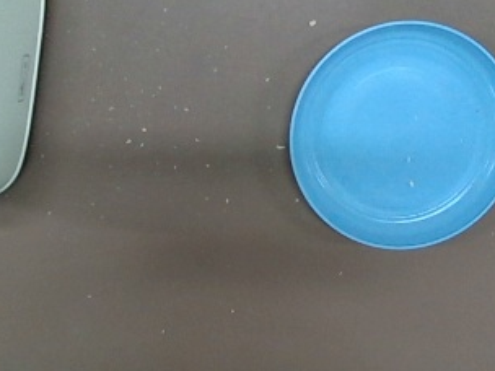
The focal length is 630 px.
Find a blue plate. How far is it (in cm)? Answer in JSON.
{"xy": [406, 117], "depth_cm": 55.0}
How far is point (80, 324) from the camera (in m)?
0.587
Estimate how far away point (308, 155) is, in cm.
54.6
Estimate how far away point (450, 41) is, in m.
0.530
